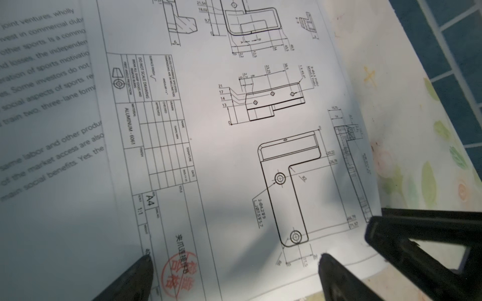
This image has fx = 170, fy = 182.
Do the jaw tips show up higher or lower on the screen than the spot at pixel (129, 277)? The jaw tips are higher in the picture.
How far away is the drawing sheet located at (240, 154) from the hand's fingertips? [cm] Around 6.2 centimetres, I'd say.
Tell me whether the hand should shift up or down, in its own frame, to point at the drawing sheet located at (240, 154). You'd move up.
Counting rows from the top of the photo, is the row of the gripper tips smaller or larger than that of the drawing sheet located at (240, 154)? The row number is larger for the gripper tips.
